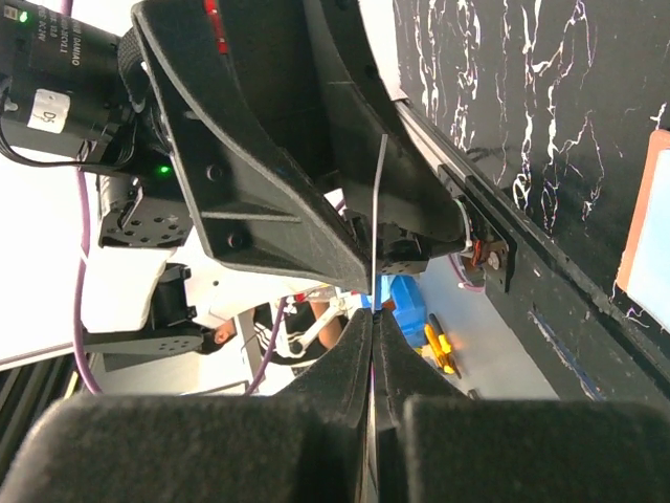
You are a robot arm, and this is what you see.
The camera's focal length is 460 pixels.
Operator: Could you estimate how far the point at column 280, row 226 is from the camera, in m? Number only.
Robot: 0.176
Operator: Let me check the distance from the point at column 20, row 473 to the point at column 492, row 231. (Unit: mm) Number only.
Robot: 470
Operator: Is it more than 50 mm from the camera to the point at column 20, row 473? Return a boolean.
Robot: False
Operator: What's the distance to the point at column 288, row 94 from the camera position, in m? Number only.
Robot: 0.188
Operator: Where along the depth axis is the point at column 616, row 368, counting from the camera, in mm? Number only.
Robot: 315
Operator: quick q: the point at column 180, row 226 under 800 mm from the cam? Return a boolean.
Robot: True
